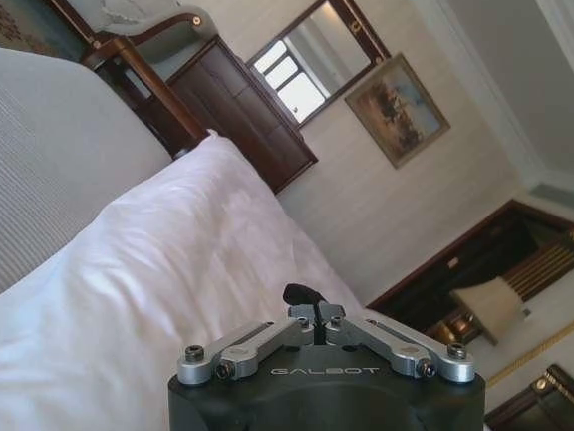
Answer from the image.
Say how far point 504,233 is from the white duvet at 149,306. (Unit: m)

3.94

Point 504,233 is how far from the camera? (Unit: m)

3.65

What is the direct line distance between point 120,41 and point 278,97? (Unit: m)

2.01

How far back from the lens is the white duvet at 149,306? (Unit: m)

0.37

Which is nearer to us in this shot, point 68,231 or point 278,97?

point 68,231

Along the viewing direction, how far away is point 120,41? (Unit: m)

1.42

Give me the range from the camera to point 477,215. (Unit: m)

3.76

